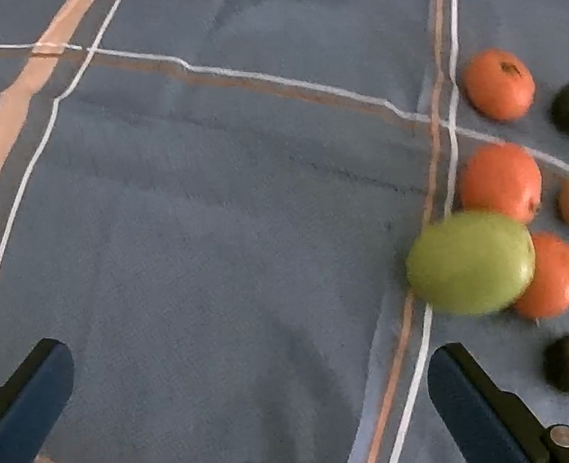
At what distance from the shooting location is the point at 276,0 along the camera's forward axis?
0.164 m

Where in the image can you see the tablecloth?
[204, 172]

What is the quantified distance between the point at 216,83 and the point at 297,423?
12.1cm

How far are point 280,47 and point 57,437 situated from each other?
162 mm

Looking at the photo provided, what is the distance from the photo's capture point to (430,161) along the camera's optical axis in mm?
157

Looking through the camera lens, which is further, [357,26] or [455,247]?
[357,26]

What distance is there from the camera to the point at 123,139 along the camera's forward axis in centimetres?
13.7

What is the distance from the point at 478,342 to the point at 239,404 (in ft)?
0.289

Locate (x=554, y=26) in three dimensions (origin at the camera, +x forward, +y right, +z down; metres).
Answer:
(0.198, 0.165, -0.119)

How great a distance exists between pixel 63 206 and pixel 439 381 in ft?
0.410

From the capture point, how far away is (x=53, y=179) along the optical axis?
0.130m

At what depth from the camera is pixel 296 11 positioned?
0.539ft

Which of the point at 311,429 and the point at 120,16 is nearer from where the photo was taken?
the point at 311,429

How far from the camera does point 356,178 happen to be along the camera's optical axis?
0.149m

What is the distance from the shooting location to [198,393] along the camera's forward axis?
0.122 meters

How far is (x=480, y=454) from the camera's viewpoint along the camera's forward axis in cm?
7.6

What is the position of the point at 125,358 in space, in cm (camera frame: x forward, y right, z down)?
(12.1, -4.8, 3.9)
